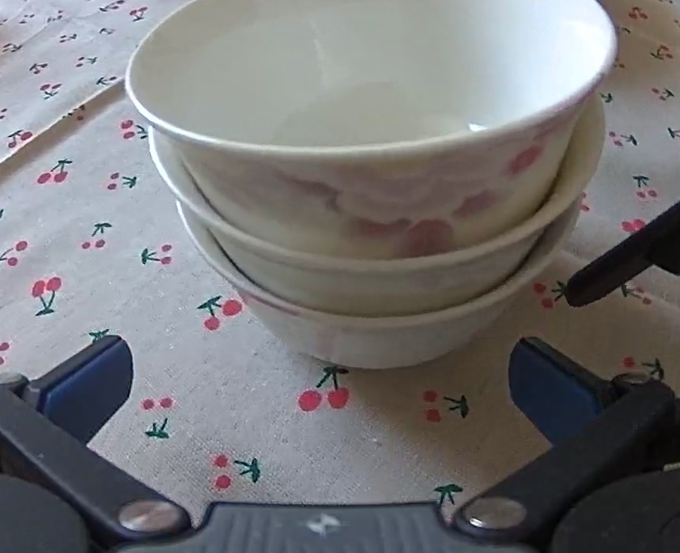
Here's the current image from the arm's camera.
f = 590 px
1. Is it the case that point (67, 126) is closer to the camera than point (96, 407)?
No
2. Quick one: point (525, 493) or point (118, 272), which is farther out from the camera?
I'd go with point (118, 272).
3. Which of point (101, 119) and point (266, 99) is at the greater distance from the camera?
That's point (101, 119).
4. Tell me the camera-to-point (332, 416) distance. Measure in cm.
Maybe 16.6 cm.
